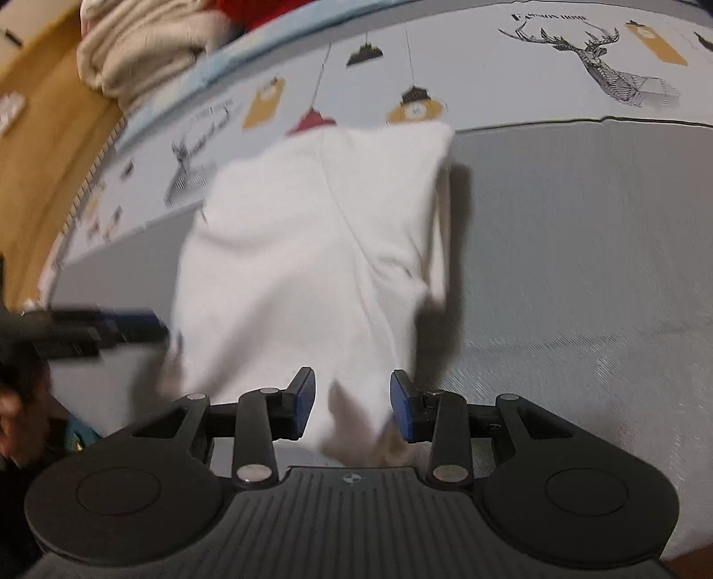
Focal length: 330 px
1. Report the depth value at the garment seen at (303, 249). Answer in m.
0.192 metres
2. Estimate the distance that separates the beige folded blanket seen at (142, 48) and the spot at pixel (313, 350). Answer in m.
1.038 metres
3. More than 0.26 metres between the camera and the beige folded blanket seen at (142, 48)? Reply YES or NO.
YES
